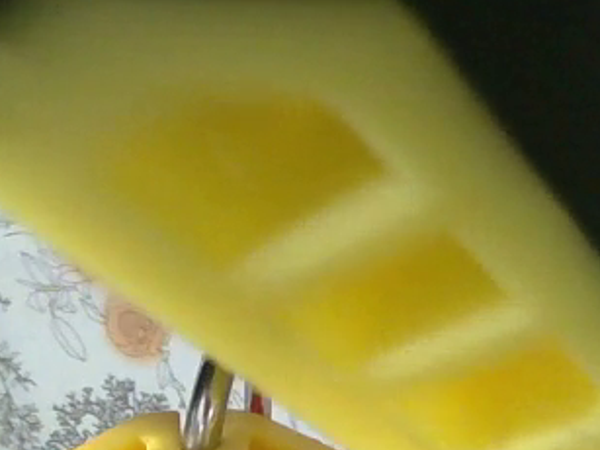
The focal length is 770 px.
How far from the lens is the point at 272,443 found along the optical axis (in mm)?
84

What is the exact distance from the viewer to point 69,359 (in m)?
0.29

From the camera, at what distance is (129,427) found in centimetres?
8.6

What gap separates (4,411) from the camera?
0.882 ft

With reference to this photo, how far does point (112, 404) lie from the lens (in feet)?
0.97
